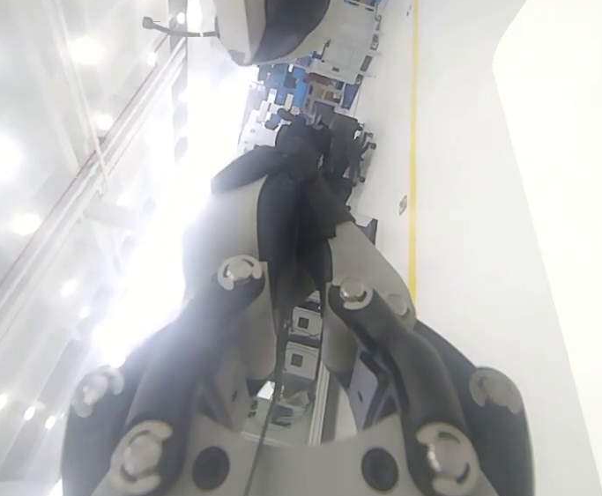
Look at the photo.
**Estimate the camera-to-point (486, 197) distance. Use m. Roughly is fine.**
Approx. 1.9 meters.

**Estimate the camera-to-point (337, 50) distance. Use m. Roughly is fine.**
Approx. 5.9 meters.

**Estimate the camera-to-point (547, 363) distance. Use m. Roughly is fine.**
Approx. 1.3 meters.

